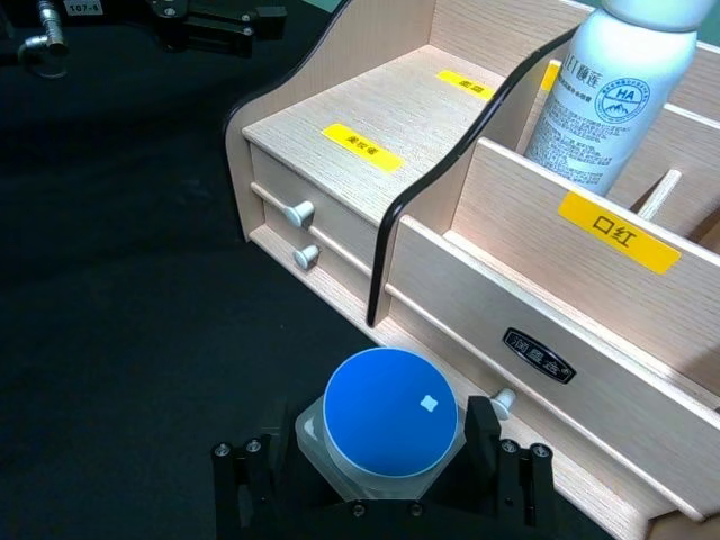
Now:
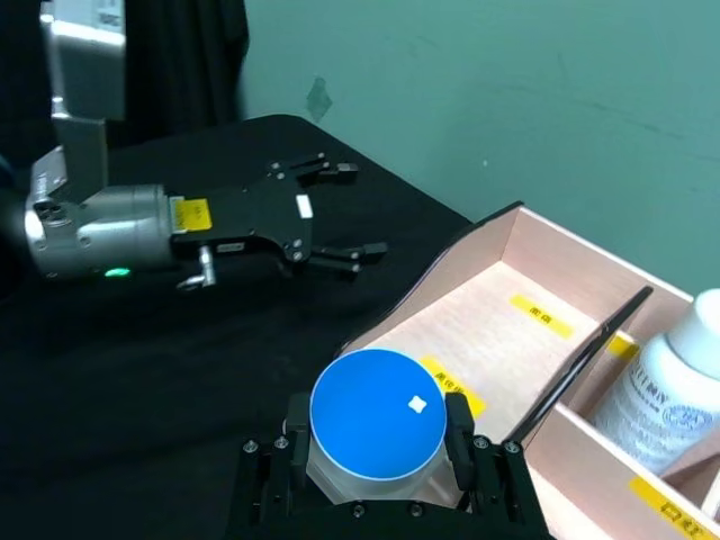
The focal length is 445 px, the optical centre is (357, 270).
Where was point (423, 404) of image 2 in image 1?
moved
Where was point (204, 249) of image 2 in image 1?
[44, 4]
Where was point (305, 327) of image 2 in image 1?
[217, 151]
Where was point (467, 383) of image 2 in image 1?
[383, 144]
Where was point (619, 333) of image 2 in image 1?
[552, 61]
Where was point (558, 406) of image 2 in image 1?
[483, 140]
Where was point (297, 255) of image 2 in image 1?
[169, 12]
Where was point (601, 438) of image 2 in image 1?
[529, 163]
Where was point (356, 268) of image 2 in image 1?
[248, 31]
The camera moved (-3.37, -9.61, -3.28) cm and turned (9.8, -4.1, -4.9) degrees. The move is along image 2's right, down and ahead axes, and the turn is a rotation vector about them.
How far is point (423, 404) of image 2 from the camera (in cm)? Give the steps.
Same point in image 1: it moved, so can't triangulate
Depth by eye ≈ 15.3 cm
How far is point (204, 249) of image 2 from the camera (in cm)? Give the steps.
Same point in image 1: (44, 4)
Lens distortion: small
Without the rotation = (44, 4) rotated by (-9.8, 4.1, 4.9) degrees = (130, 86)
Disparity in y = 86 - 249 = -163 px
Pixels from centre = 86 - 270 = -184 px
Depth = (focal length · move down - pixels from centre · move ahead) / disparity = (445 · (-9.61) - (-184) · (-3.28)) / (-163) = (-4276.45 - 603.52) / (-163) = -4879.97 / (-163) = 29.9 cm
